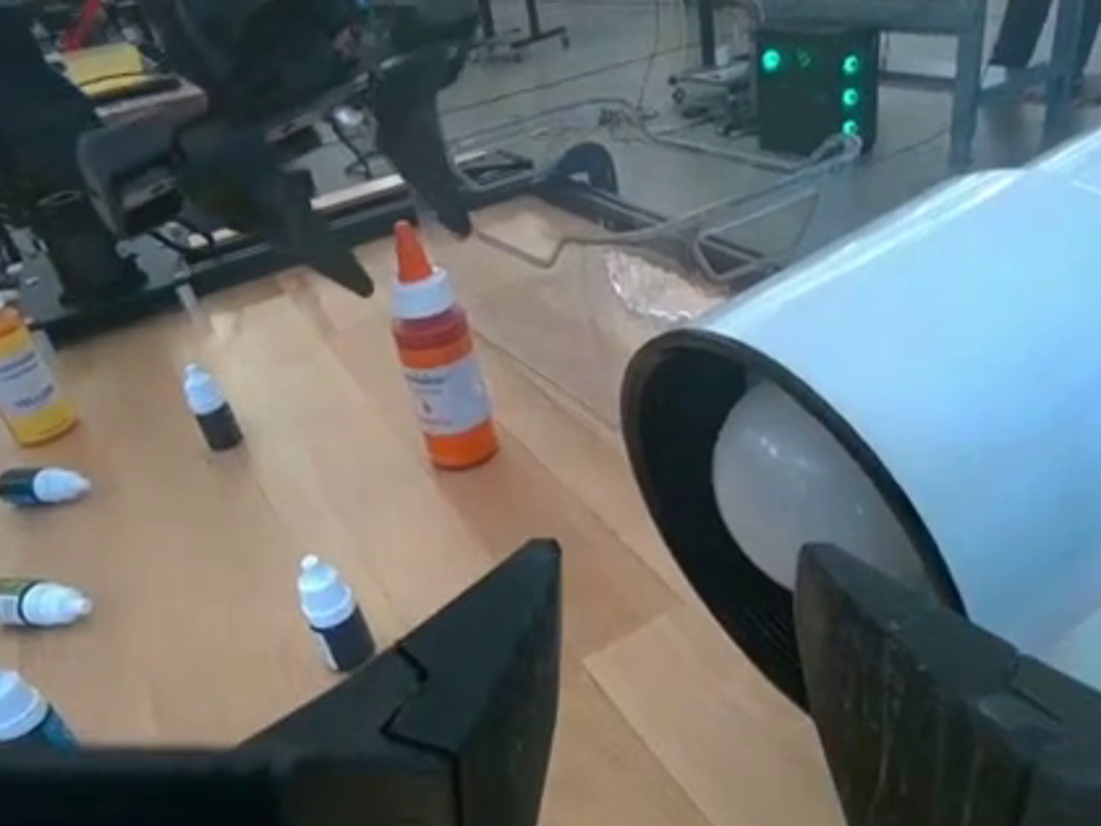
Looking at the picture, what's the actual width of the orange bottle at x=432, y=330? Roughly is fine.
3 centimeters
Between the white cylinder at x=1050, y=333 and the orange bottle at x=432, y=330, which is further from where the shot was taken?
The orange bottle
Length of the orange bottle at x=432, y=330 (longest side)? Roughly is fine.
12 centimeters
